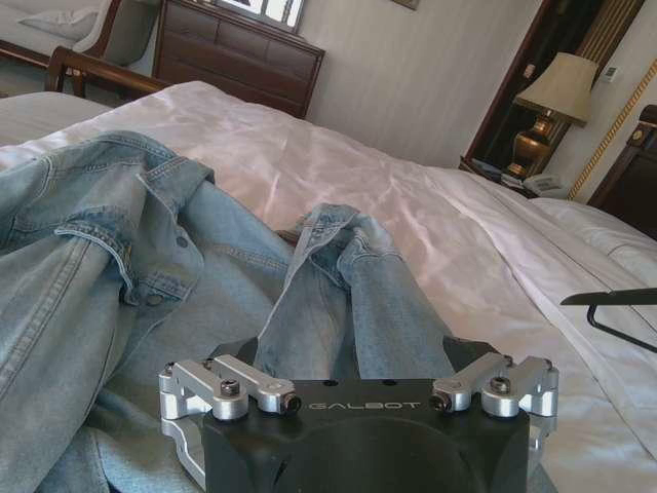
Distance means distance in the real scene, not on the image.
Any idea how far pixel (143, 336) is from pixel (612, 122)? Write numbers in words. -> two hundred seventy centimetres
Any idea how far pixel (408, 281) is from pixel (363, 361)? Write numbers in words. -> fifteen centimetres
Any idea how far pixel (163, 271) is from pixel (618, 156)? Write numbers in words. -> two hundred forty-nine centimetres
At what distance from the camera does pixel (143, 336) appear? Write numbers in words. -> forty-one centimetres
